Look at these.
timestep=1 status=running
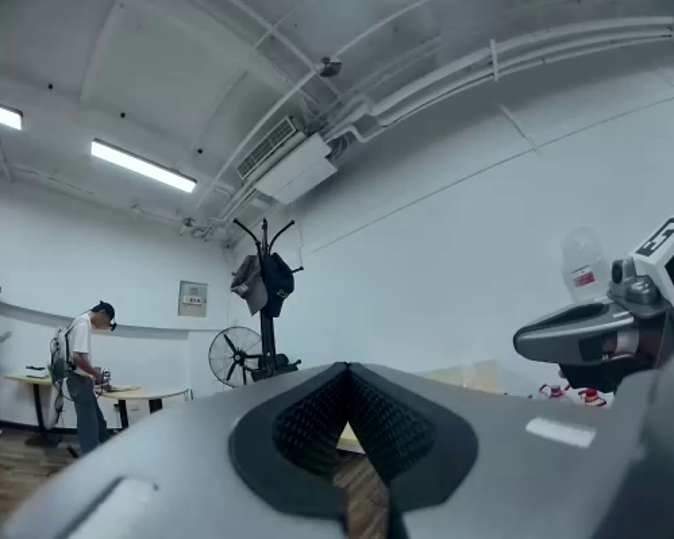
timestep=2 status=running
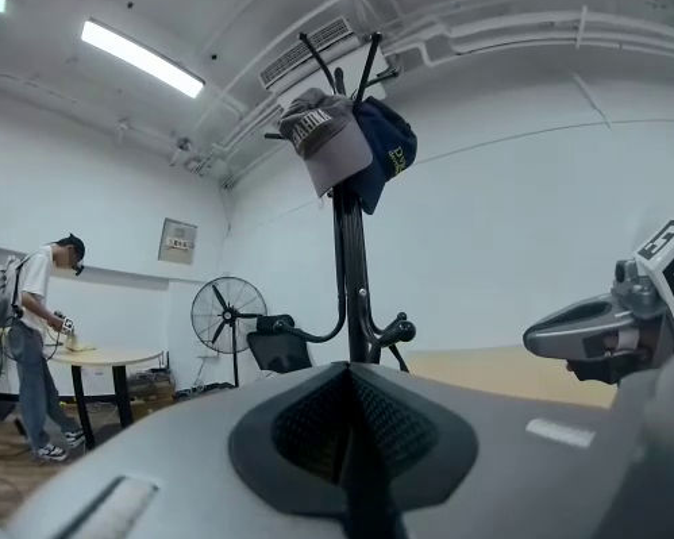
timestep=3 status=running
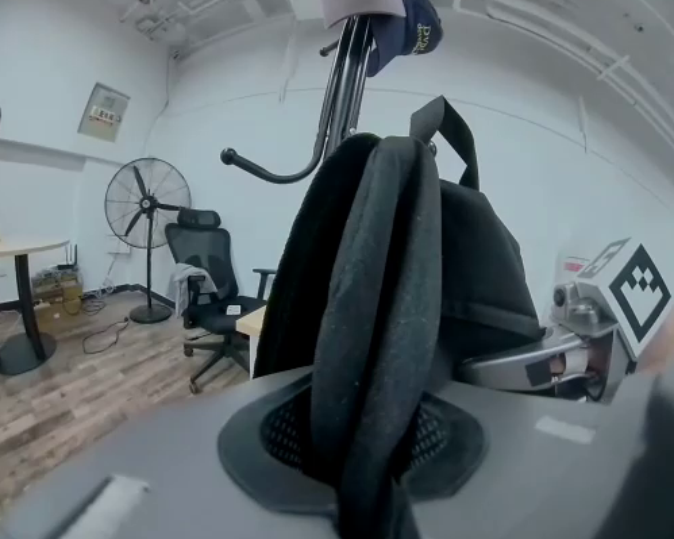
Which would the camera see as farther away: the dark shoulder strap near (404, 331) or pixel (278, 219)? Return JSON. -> {"answer": "pixel (278, 219)"}
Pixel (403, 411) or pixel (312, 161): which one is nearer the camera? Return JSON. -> {"answer": "pixel (403, 411)"}
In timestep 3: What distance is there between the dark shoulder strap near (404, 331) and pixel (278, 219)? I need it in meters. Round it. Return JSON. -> {"answer_m": 1.5}
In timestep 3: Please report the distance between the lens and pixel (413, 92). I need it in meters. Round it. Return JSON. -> {"answer_m": 1.1}
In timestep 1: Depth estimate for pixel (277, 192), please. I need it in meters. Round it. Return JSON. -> {"answer_m": 2.3}
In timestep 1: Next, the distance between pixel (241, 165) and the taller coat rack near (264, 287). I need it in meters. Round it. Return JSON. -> {"answer_m": 1.8}
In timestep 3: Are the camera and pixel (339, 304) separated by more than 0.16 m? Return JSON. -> {"answer": false}
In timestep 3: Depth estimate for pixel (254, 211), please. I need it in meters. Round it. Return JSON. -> {"answer_m": 1.5}
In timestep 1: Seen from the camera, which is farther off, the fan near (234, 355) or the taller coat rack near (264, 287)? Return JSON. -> {"answer": "fan"}
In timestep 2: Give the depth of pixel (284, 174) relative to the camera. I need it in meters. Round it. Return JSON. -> {"answer_m": 2.2}
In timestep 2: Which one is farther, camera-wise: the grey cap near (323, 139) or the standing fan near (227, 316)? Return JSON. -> {"answer": "standing fan"}
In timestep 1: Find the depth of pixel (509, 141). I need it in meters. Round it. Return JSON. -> {"answer_m": 1.2}
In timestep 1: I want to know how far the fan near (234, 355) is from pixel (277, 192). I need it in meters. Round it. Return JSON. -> {"answer_m": 2.1}
